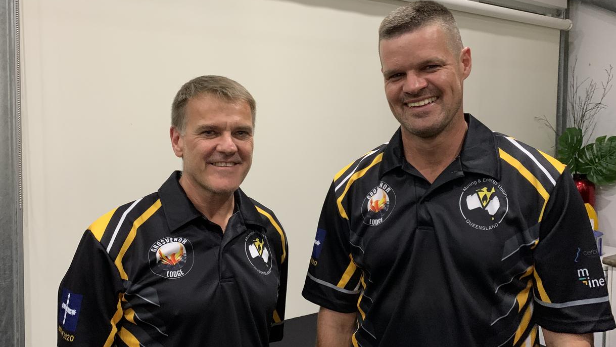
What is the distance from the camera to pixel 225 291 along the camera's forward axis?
4.02 ft

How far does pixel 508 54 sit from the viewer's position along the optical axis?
334 cm

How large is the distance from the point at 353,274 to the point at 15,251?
114 centimetres

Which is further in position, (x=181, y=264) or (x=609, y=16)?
(x=609, y=16)

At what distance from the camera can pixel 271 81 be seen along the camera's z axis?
238cm

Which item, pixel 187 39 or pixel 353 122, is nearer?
pixel 187 39

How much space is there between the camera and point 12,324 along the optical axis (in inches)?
68.7

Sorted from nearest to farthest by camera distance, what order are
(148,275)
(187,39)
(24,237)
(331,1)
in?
(148,275) → (24,237) → (187,39) → (331,1)

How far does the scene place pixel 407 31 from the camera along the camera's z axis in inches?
48.4

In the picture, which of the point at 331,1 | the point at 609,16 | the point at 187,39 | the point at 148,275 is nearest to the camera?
the point at 148,275

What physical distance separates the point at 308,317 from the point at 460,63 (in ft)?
5.35

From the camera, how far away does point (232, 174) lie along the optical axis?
49.9 inches

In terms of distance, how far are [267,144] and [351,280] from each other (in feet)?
3.61

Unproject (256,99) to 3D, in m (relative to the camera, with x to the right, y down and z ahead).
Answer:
(-0.23, -0.33, 2.37)

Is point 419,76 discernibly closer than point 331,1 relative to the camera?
Yes

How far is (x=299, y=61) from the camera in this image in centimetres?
247

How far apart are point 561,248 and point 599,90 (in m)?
2.77

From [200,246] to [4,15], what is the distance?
1069mm

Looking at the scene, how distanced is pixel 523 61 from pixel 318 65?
1.65 meters

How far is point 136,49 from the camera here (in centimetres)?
200

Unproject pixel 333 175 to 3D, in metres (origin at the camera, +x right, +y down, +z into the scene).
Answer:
(0.13, 0.01, 2.62)

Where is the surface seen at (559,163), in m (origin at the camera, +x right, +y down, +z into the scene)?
(0.60, -0.02, 1.26)

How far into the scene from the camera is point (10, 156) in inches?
67.1
